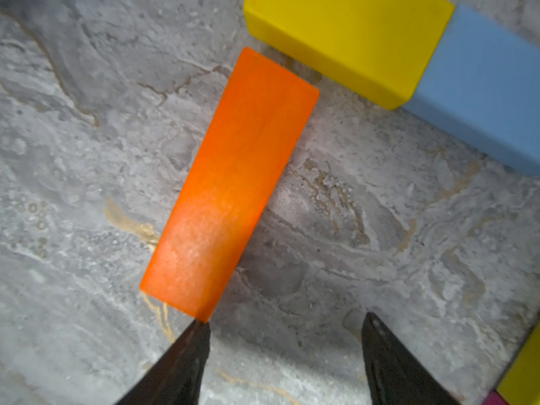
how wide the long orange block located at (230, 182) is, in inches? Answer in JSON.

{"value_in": 1.1}

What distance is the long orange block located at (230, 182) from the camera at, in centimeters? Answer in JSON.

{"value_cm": 7.8}

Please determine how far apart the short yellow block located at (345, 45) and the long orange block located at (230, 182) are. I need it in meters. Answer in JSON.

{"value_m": 0.056}

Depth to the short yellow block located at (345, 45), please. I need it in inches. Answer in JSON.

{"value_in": 2.8}

